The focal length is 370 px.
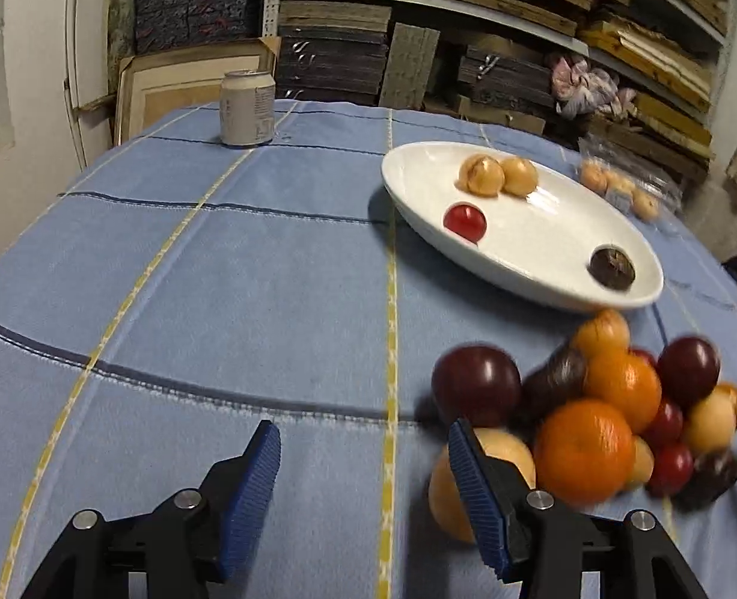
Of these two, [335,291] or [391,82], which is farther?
[391,82]

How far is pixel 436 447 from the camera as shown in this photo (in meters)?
0.150

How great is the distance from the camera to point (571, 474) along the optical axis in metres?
0.116

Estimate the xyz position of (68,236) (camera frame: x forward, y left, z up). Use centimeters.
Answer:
(22.5, 24.3, 5.8)

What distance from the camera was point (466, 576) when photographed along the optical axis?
0.354 ft

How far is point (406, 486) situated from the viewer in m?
0.135

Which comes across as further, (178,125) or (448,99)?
(448,99)

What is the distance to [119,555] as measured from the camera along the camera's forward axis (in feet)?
0.170

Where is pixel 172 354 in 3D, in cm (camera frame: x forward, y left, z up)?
(16.8, 10.0, -2.6)

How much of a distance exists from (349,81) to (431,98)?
381mm

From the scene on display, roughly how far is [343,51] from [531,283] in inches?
51.23

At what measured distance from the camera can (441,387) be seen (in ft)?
0.468

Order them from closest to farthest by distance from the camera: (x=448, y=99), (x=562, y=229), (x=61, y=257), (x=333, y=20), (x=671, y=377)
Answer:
(x=671, y=377) < (x=61, y=257) < (x=562, y=229) < (x=333, y=20) < (x=448, y=99)

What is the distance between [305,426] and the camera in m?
0.151

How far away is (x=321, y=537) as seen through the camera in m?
0.115

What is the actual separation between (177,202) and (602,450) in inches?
13.17

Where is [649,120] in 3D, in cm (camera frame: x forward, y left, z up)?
(101.8, -109.9, 74.0)

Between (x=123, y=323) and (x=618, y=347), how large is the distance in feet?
0.920

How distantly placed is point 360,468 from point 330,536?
32 millimetres

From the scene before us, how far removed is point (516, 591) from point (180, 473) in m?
0.144

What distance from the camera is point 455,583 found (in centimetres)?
10.6

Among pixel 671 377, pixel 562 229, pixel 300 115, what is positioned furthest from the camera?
pixel 300 115

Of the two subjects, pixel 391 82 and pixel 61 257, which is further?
pixel 391 82
